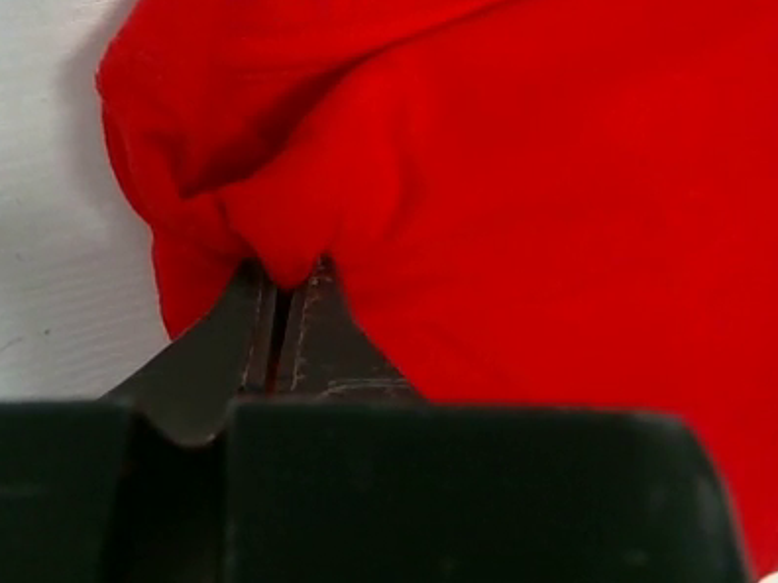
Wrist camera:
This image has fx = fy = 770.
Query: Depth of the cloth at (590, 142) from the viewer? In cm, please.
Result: 18.0
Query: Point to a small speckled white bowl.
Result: Not found
